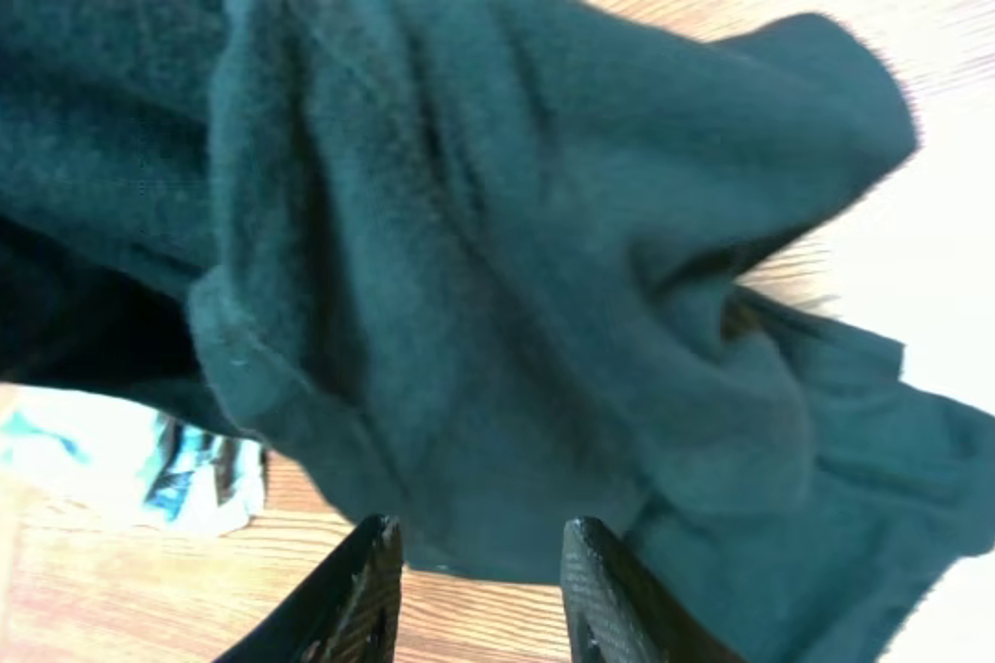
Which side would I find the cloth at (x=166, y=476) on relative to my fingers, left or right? Left
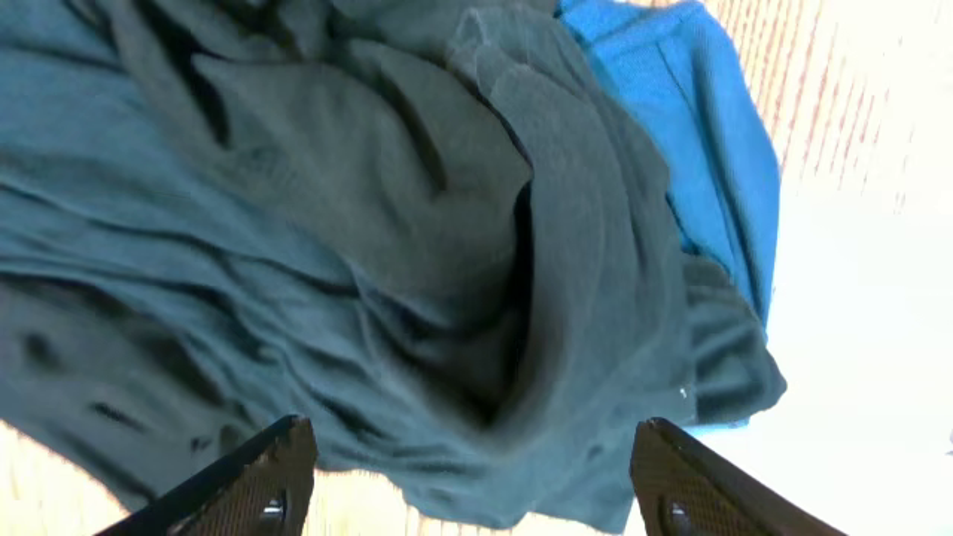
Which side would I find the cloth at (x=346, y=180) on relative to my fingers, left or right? Left
